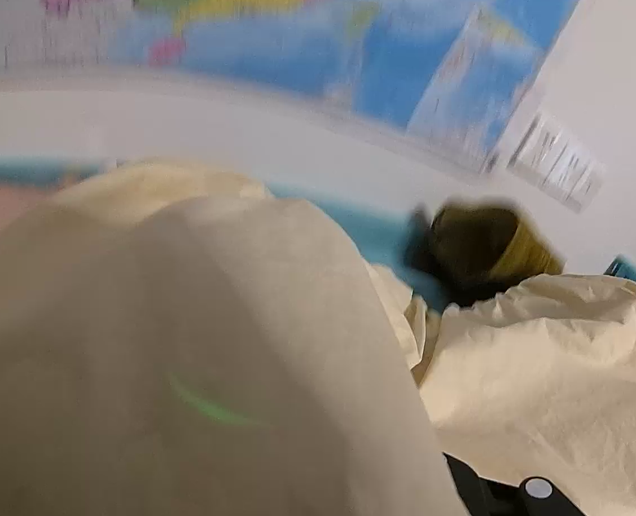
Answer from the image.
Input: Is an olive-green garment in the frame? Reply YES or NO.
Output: YES
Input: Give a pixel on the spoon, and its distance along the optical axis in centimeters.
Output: no spoon visible
